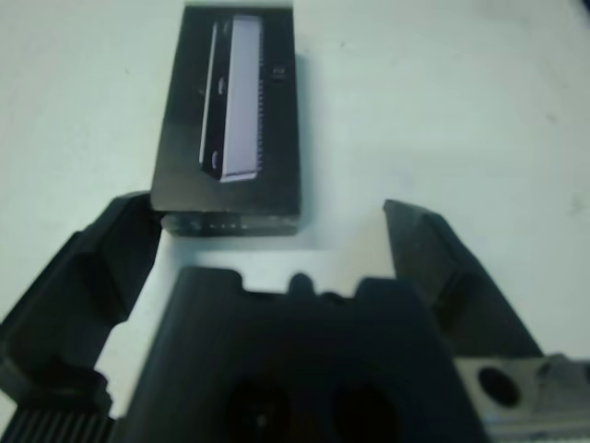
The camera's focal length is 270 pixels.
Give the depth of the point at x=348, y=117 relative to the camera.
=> 13.9 centimetres
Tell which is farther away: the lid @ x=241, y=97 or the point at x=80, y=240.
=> the lid @ x=241, y=97
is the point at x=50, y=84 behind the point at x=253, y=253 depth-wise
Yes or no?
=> yes
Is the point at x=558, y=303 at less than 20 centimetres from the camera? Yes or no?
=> yes
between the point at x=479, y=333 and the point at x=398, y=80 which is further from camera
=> the point at x=398, y=80
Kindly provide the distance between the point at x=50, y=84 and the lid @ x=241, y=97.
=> 11.6 centimetres
